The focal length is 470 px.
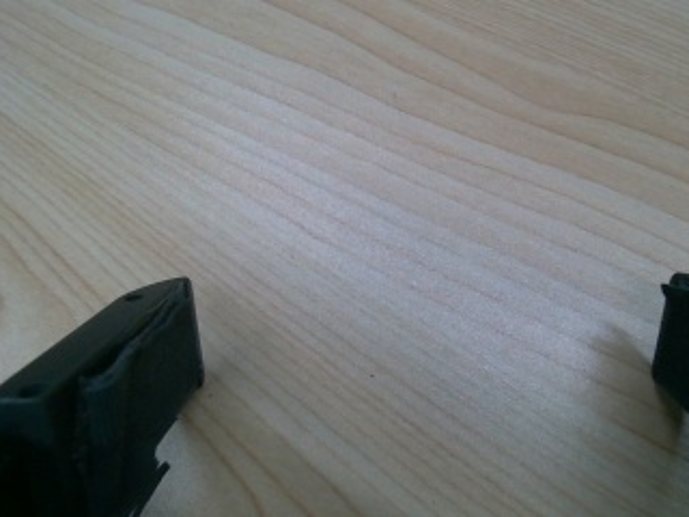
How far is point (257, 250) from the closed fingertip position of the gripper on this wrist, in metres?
0.040

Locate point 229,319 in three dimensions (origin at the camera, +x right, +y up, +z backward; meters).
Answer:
(-0.026, -0.014, -0.108)

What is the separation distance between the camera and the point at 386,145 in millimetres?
126

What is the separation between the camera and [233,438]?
0.097 m

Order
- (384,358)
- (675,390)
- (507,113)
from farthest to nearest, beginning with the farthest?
(507,113) → (384,358) → (675,390)

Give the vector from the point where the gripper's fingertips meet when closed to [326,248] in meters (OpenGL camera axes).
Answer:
(-0.023, 0.009, -0.003)

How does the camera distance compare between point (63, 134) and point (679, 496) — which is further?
point (63, 134)

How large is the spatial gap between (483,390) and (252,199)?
7.2 cm

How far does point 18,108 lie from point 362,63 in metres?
0.099

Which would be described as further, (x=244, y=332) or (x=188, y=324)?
(x=244, y=332)

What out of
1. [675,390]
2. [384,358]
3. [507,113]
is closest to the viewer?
[675,390]

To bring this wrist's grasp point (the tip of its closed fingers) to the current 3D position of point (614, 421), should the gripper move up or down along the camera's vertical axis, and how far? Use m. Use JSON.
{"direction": "down", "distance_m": 0.027}

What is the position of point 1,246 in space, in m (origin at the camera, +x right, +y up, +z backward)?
(-0.083, 0.003, -0.120)

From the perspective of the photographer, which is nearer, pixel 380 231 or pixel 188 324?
pixel 188 324

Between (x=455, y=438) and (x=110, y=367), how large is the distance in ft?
0.213

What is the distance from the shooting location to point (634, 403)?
93 millimetres

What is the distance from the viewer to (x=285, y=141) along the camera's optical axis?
0.129 metres

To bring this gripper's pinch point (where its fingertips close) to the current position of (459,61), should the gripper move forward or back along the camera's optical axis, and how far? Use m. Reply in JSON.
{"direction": "forward", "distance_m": 0.027}

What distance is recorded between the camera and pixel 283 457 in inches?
3.73

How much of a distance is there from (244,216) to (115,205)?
0.033 m

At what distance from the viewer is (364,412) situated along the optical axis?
97 mm

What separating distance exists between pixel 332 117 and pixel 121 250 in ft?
0.211

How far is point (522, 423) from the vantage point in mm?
94

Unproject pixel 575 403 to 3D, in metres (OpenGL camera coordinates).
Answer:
(0.049, -0.031, -0.094)

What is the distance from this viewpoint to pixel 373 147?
0.126 meters

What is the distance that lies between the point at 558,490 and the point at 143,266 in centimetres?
10.3

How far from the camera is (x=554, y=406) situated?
3.72 inches
